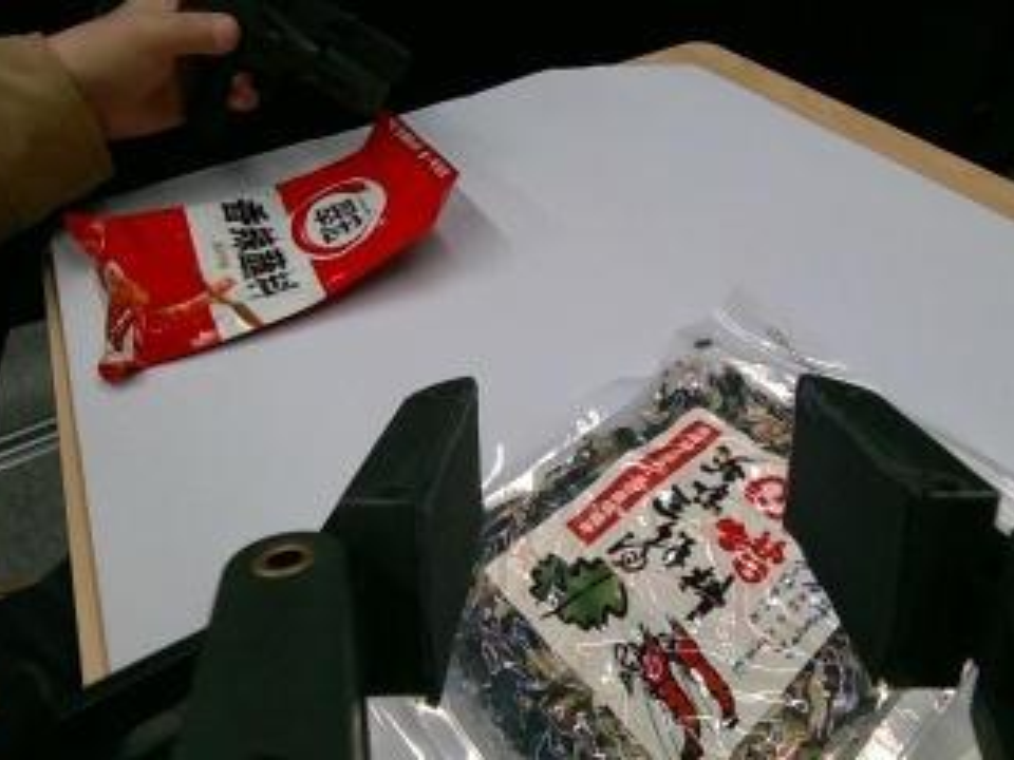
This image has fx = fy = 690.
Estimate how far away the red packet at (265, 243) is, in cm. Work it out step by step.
True size ≈ 19.6 cm
Endpoints: (105, 294), (455, 183)
Size in the image = √((455 - 105)² + (294 - 183)²) = 367 px
Depth = focal length × true size / size in the image = 690 × 19.6 / 367 = 36.9 cm
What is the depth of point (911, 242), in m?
0.404
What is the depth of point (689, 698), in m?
0.217
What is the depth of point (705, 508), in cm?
26.4
